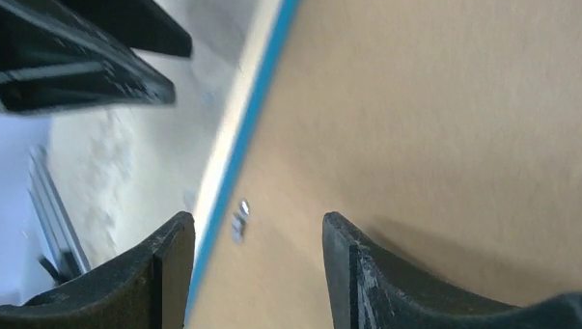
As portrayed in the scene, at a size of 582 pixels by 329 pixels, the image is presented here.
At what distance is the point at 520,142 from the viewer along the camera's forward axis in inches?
4.92

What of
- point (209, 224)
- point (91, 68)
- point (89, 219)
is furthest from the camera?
point (89, 219)

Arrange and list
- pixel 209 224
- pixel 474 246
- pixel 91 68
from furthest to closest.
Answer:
pixel 209 224, pixel 91 68, pixel 474 246

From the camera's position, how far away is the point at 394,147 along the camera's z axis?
152 millimetres

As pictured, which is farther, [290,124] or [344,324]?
[290,124]

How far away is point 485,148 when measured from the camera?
13.1 centimetres

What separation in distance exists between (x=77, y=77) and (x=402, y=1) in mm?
143

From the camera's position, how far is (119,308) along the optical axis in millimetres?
69

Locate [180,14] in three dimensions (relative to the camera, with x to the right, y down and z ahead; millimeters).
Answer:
(-74, -100, 277)

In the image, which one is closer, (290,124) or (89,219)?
(290,124)

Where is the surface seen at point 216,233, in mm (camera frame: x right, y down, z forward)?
(-43, 39, 235)

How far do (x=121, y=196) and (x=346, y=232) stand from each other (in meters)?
0.291

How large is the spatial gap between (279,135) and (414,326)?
0.141 m

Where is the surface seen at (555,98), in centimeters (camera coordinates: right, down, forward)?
(7.2, -1.8, 11.9)

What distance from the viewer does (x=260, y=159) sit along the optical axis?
0.678ft

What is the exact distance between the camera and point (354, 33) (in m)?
0.164

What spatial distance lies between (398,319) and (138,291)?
0.049m

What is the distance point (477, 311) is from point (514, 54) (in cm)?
8.8

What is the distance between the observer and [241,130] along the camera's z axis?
0.219 metres

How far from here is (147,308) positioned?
0.086 meters

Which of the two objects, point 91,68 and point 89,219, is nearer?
point 91,68

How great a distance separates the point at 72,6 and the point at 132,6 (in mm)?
32

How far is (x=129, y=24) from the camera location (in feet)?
0.694
